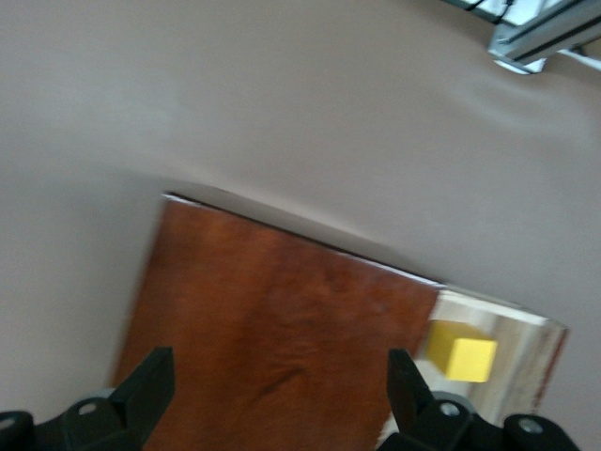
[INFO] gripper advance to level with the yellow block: 22.5 centimetres.
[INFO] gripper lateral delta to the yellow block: Right: 18.4 centimetres.
